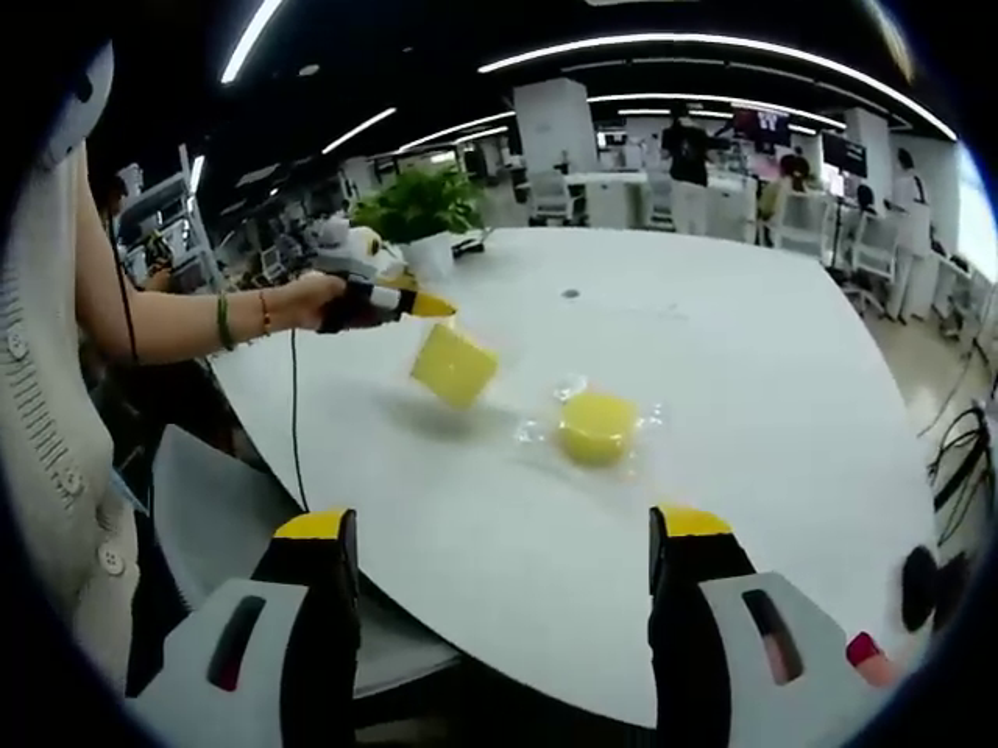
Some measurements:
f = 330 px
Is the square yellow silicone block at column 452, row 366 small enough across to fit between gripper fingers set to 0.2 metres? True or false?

True

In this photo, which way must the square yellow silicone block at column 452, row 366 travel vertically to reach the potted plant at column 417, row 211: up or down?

Up

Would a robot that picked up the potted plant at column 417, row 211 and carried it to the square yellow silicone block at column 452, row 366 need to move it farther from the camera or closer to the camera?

Closer

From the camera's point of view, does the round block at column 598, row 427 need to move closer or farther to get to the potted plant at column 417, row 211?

Farther

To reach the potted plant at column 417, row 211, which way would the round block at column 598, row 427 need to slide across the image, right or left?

Left

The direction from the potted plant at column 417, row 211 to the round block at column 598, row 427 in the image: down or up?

Down

